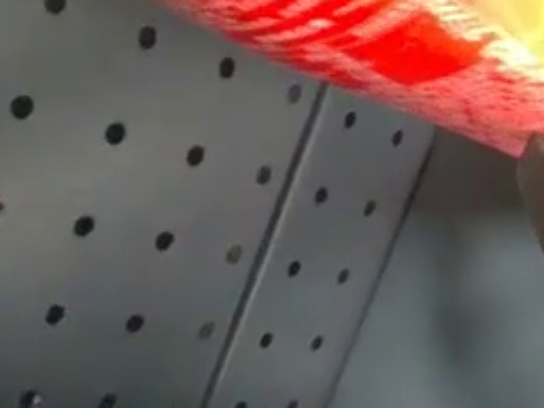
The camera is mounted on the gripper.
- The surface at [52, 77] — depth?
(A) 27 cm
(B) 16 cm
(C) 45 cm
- (B)
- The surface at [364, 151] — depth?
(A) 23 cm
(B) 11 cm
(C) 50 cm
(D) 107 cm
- (A)
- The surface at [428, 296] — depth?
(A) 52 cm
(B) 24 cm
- (B)
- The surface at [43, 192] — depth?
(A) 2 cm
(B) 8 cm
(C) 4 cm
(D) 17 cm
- (D)
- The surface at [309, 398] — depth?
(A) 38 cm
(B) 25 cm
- (B)
